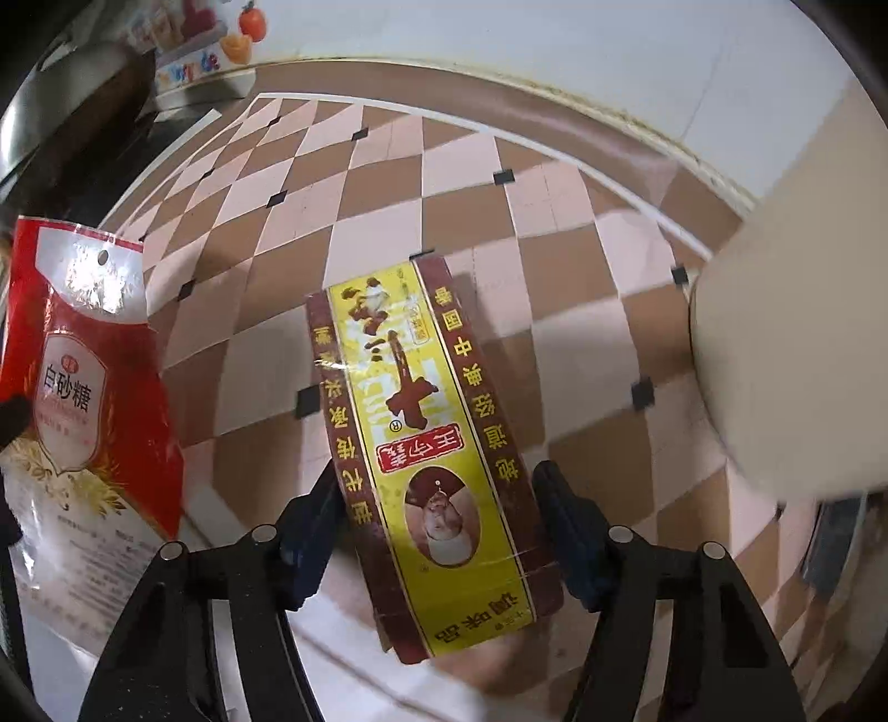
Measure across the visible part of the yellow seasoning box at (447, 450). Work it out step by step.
True size ≈ 3.9 cm
Edges: (340, 484), (510, 431)
Apparent size = √((510 - 340)² + (484 - 431)²) = 178 px
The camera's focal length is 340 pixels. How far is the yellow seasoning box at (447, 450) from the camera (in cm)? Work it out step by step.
Distance = focal length · true size / apparent size = 340 · 3.9 / 178 = 7.4 cm
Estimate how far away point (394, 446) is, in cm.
7.3
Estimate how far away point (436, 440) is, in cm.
7.4
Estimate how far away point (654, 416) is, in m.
0.088
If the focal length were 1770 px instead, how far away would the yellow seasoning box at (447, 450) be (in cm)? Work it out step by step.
Distance = focal length · true size / apparent size = 1770 · 3.9 / 178 = 38.8 cm
